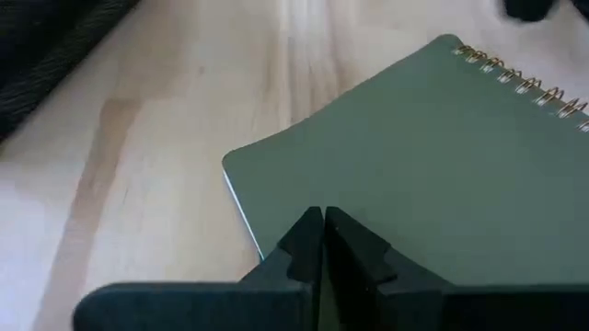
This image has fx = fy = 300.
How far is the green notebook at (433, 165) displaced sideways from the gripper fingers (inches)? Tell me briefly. 1.8 inches right or so.
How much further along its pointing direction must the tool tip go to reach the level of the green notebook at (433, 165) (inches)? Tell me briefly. Close to 0.8 inches.
